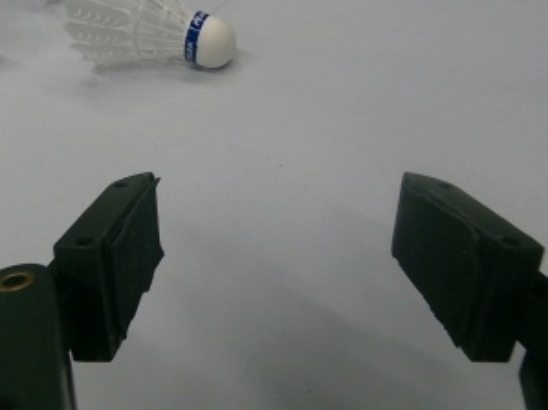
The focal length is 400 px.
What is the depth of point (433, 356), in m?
0.114
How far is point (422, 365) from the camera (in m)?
0.113
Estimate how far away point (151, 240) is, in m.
0.092
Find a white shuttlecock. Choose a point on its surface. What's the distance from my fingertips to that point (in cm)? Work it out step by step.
Where the fingertips would meet: at (276, 213), depth ≈ 11.2 cm
White shuttlecock: at (131, 24), depth ≈ 19.4 cm
Ahead = object depth − fingertip depth = 19.4 − 11.2 = 8.2 cm
Right of the fingertips ≈ -6.4 cm
Down from the fingertips ≈ -8.7 cm
Total distance = √(ahead² + right² + down²) = √(8.2² + (-6.4)² + (-8.7)²) = 13.6 cm
